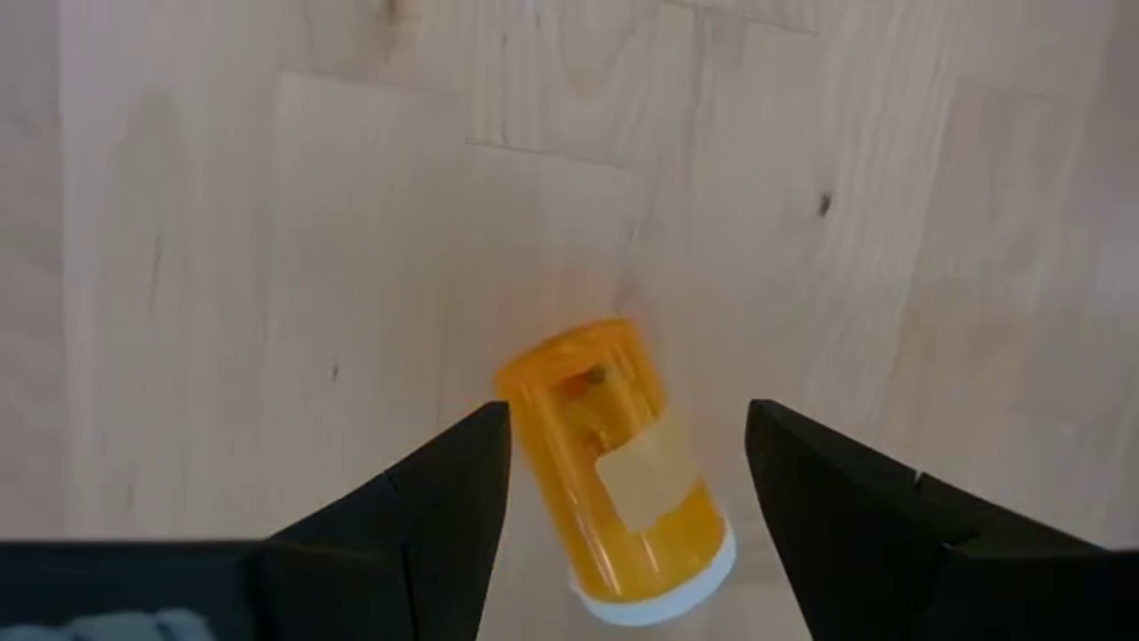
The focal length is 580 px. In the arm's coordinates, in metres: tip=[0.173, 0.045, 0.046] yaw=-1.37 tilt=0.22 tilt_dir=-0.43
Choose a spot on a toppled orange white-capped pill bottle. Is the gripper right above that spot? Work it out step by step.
Toppled orange white-capped pill bottle: pixel (620, 472)
Spot straight below the gripper: (601, 380)
Offset right in the image ≈ 0.004 m
Offset up in the image ≈ -0.021 m
Image right, in the arm's axes = (cos(yaw), sin(yaw)) = (cos(-1.37), sin(-1.37)) = (0.199, -0.980)
Image up, in the arm's axes = (-sin(yaw), cos(yaw)) = (0.980, 0.199)
Move = offset right × image right + offset up × image up = 0.004 × (0.199, -0.980) + (-0.021) × (0.980, 0.199) = (-0.020, -0.008) m
Target = tip + move = (0.173, 0.045) + (-0.020, -0.008) = (0.153, 0.037) m
Distance to move = √((-0.020)² + (-0.008)²) = 0.022 m
Lined up (within 0.02 m)? 0.022 ≥ 0.02, so no
